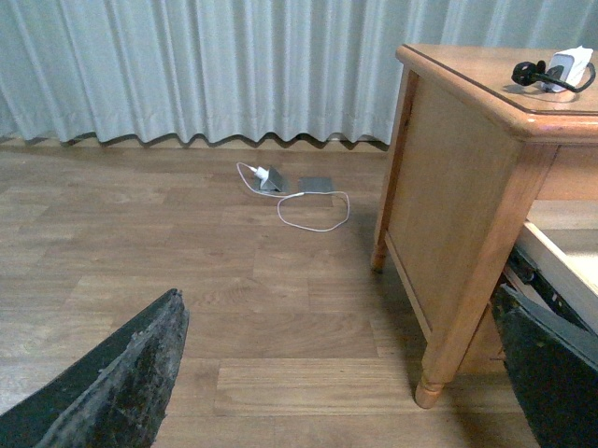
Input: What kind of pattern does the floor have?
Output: The floor has a brown wood-grain plank pattern.
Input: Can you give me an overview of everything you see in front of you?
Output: I see a room with a wood-look plank floor and a pale curtain hanging along the far side. A wooden desk stands on the right with some small dark and white items on top, and a white cable with a grey block lies on the floor near the curtain. Two dark gripper fingers show at the lower edges of my view.
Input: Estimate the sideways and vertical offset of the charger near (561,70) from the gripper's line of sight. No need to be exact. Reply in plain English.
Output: 26 cm right and 2 cm up to line up with the charger near (561,70).
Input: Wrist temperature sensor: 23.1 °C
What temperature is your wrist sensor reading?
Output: My wrist temperature sensor reads 23.1 °C.
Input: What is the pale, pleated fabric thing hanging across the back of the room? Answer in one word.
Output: Curtain
